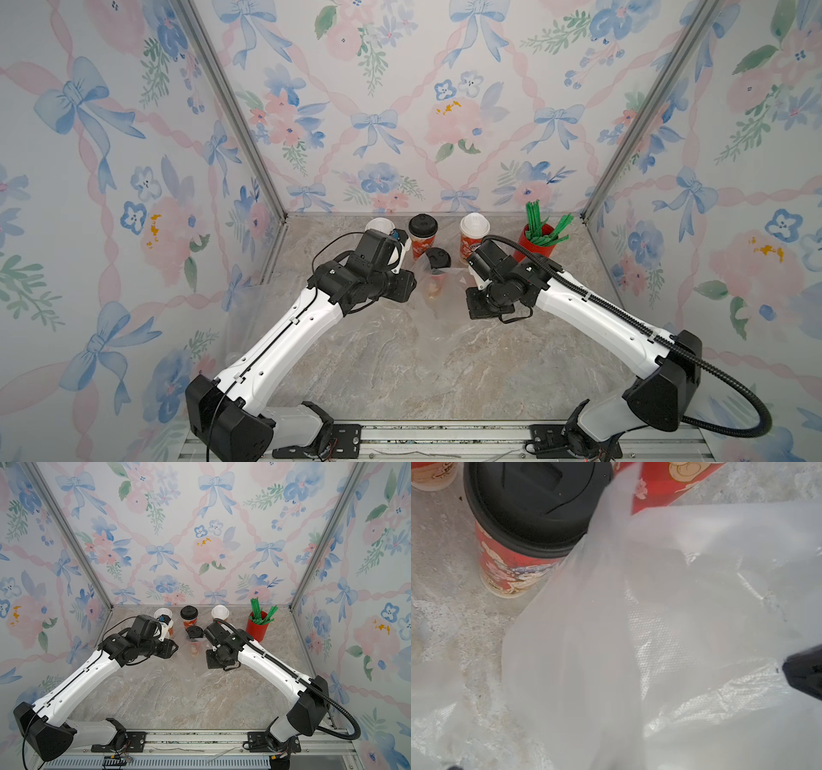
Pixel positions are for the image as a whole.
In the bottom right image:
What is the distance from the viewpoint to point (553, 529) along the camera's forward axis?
169mm

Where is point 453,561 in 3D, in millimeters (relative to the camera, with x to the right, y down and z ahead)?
(-163, -50, 305)

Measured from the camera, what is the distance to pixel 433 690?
0.281 m

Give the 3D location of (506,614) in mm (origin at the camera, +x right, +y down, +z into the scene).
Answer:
(-112, -1, 321)

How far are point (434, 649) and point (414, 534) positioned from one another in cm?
10.9

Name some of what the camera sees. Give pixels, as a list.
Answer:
- plastic carrier bag (721, 622)

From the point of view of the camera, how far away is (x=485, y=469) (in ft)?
0.501

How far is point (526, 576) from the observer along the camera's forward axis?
0.234m

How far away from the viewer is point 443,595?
297mm

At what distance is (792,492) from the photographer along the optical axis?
1.666 ft

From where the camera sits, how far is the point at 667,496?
314 millimetres

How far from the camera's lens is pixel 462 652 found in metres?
0.298
